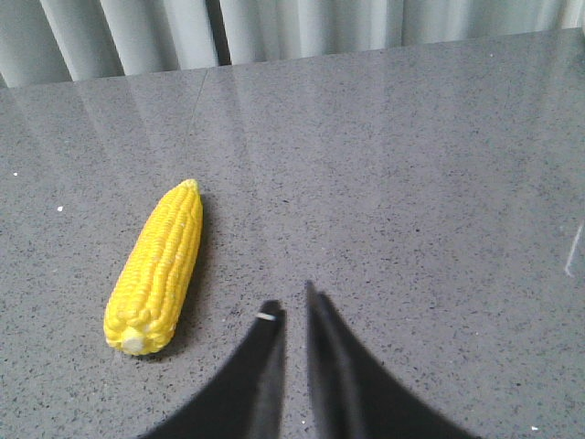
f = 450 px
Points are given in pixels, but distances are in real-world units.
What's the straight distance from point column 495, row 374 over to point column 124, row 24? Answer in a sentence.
The real-world distance between point column 495, row 374 and point column 124, row 24 is approximately 67.3 cm.
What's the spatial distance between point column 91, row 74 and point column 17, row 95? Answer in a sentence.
In the real scene, point column 91, row 74 and point column 17, row 95 are separated by 11.4 cm, point to point.
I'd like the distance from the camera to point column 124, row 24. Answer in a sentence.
The z-distance from the camera to point column 124, row 24 is 68.7 cm.
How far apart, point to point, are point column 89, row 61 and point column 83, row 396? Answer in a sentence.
As the crow flies, point column 89, row 61 to point column 83, row 396 is 58.7 cm.
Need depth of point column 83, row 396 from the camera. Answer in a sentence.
The camera sees point column 83, row 396 at a depth of 29.9 cm.
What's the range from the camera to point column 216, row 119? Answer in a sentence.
Along the camera's viewing axis, point column 216, row 119 is 58.4 cm out.
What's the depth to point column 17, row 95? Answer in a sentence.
Along the camera's viewing axis, point column 17, row 95 is 70.8 cm out.
